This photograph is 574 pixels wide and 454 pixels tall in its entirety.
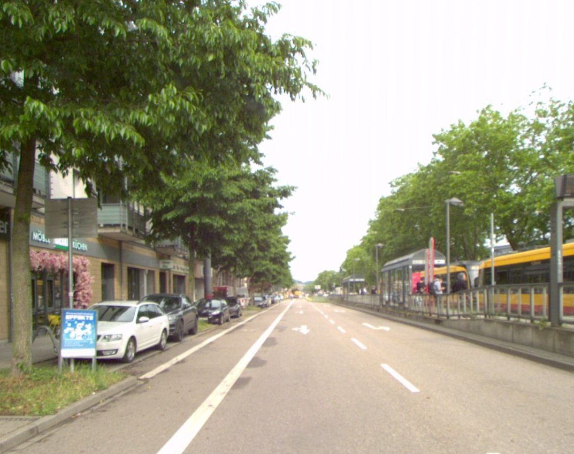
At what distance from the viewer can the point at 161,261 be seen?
3148cm

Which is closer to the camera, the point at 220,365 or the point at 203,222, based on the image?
the point at 220,365

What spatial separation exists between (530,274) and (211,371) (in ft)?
61.8

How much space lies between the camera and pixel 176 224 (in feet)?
79.8

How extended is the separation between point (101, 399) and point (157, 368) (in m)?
4.06

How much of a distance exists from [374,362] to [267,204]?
1393 cm

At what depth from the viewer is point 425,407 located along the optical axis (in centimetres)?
668

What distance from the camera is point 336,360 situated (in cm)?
1183

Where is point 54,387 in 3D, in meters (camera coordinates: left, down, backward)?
(3.84, 2.67, -7.86)

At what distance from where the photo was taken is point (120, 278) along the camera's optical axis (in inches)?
957

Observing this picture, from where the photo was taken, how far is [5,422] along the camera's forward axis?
6167 mm

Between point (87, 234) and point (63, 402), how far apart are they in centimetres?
330

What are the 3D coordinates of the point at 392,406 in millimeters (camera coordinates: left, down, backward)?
(-1574, 2635, -6829)

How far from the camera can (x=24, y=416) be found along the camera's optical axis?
6.50 meters

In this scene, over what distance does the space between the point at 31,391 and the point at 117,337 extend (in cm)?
379

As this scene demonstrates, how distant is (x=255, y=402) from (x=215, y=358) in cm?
555

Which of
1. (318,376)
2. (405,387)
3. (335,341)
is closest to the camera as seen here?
(405,387)

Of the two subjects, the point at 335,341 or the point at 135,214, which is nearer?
the point at 335,341

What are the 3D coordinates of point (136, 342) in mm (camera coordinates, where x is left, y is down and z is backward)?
(3724, 2904, -11910)

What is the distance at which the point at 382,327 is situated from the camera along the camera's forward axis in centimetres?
2109

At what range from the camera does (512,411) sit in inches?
244

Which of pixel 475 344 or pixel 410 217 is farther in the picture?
pixel 410 217

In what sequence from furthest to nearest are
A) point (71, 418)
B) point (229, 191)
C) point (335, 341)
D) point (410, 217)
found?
point (410, 217)
point (229, 191)
point (335, 341)
point (71, 418)
